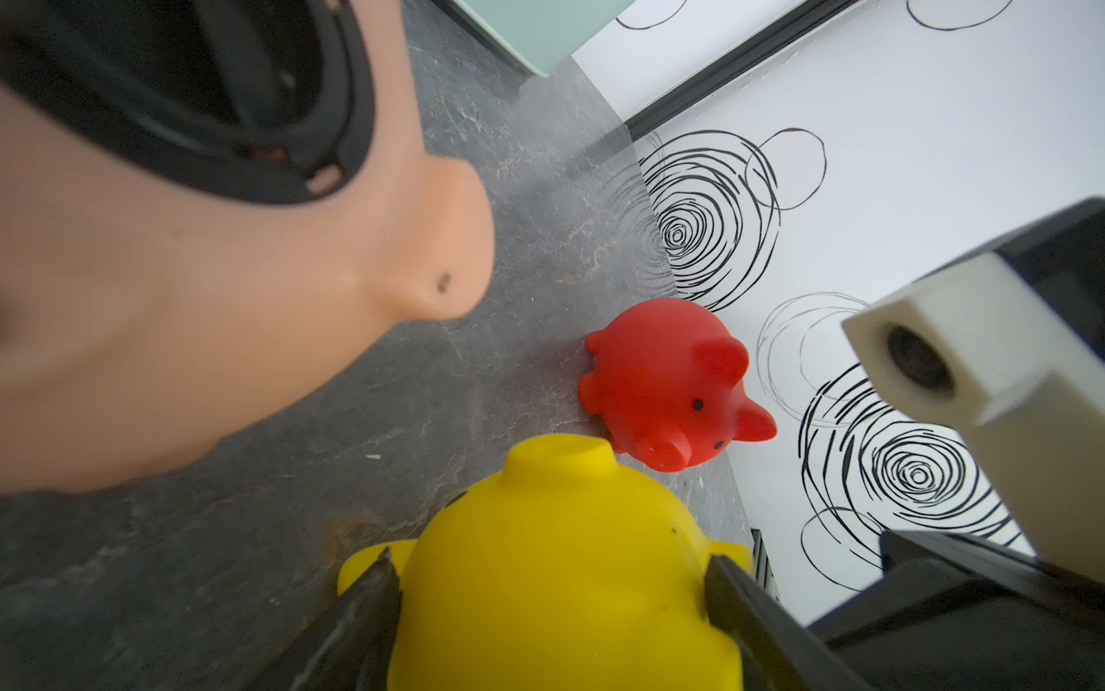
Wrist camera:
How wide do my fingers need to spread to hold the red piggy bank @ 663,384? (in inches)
Just about 4.1 inches.
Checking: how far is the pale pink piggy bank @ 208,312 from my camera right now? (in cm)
3.9 centimeters from the camera.
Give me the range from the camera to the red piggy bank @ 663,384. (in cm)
That's 23.6 centimeters.
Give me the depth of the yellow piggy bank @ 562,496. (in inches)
3.8 inches.
